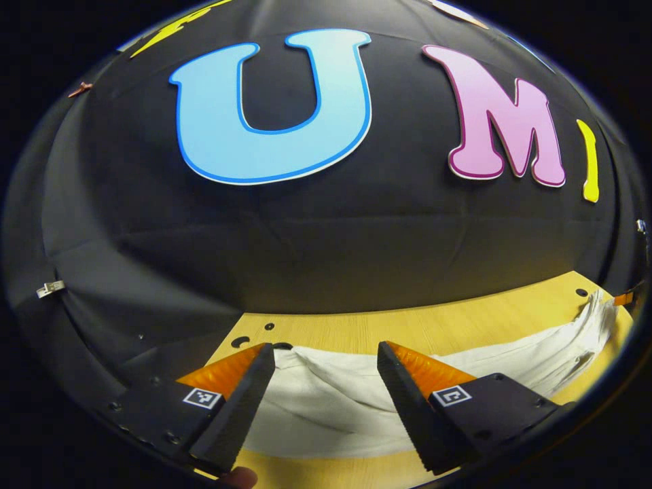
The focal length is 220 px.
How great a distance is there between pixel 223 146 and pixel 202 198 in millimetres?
102

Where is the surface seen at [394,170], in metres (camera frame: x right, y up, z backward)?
(0.092, 0.113, -0.269)

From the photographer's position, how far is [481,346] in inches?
11.14

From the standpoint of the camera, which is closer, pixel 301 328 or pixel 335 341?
pixel 335 341

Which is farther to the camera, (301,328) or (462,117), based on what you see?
(301,328)

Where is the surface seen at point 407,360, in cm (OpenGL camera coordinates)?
(5.1, -8.1, -11.0)

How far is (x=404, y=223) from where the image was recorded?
1.027ft

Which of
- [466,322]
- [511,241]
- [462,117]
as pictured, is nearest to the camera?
[462,117]

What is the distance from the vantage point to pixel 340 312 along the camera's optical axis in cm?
45.7

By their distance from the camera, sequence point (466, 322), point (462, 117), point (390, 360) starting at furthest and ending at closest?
point (466, 322) → point (462, 117) → point (390, 360)

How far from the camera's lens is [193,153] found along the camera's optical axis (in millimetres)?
253

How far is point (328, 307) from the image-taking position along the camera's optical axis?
446mm

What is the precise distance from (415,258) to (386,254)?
5.6 centimetres

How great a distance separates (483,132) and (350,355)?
1.542 feet

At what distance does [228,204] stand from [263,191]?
6.4 centimetres

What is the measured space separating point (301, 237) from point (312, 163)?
13.1cm

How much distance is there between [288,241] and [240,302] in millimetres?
242

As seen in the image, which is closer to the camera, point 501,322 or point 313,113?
point 313,113

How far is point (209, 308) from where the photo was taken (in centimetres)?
46.1

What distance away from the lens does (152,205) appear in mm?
301

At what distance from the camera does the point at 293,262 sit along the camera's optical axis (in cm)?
37.1

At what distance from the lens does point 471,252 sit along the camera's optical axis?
33.8cm

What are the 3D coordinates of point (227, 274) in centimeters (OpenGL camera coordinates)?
(-19.6, -6.8, -39.9)
